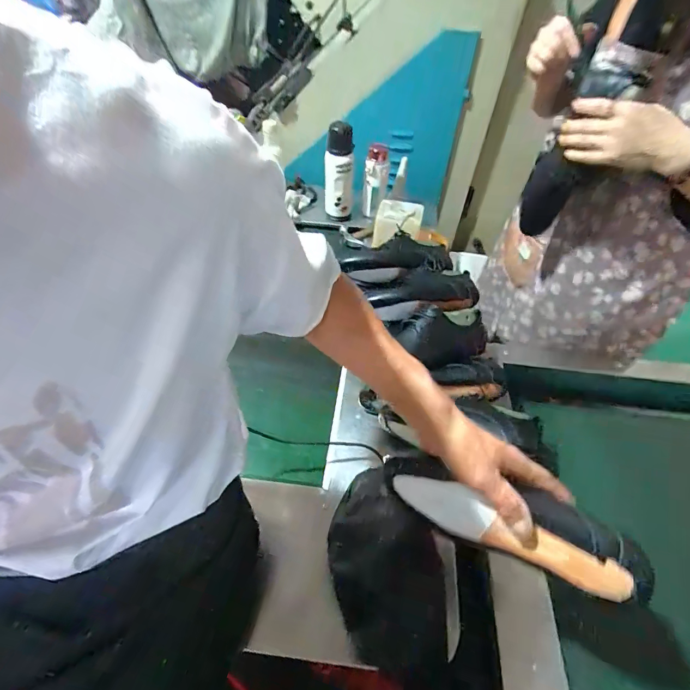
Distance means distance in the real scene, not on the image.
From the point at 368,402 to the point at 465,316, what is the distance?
248 millimetres

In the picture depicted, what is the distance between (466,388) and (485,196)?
2.698 ft

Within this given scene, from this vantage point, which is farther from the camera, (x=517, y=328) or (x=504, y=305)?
(x=504, y=305)

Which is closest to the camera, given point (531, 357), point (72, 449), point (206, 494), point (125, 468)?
point (72, 449)

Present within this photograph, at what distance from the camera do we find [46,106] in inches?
5.71

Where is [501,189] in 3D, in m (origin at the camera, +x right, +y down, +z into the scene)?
(0.475, -0.470, 1.166)

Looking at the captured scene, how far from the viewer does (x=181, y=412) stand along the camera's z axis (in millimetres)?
299

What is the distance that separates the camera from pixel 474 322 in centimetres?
74.0

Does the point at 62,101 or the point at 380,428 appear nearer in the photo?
the point at 62,101

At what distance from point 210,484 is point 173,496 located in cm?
3.4

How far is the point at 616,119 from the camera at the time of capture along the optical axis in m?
0.529

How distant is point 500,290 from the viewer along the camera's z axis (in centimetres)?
96.3

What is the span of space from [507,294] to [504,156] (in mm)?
422

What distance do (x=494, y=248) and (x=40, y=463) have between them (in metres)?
1.049

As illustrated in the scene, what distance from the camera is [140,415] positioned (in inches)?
10.37

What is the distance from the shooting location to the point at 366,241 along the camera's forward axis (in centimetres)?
107.5

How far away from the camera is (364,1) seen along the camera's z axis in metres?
1.212

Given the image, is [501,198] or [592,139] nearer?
[592,139]

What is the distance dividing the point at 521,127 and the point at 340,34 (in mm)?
611

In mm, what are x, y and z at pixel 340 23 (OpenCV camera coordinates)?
(-12, -933, 1116)

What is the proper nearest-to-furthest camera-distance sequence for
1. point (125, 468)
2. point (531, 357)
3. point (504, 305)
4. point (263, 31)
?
1. point (125, 468)
2. point (531, 357)
3. point (504, 305)
4. point (263, 31)

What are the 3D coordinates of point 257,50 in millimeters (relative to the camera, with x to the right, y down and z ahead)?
(-275, -926, 1211)

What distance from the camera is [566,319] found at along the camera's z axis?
0.775 metres
